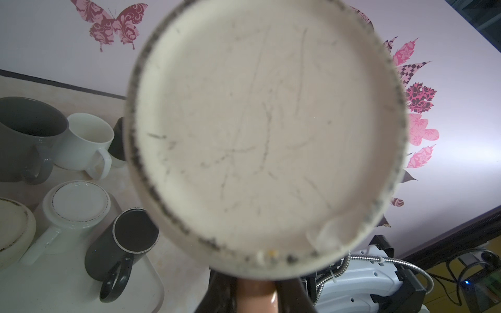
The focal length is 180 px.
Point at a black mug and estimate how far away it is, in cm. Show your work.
Position in the image: (129, 237)
Edge pixels: (97, 238), (134, 263)
Size in the image = sqrt((134 - 97)**2 + (263 - 238)**2) = 45 px
Actual size ~ 7.6 cm
Distance = focal length * actual size / size in the image = 180 * 7.6 / 45 = 30.4 cm
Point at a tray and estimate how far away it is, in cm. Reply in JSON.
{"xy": [53, 286], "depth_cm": 26.4}
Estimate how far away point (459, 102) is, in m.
0.507
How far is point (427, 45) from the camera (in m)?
0.521
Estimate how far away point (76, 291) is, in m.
0.278
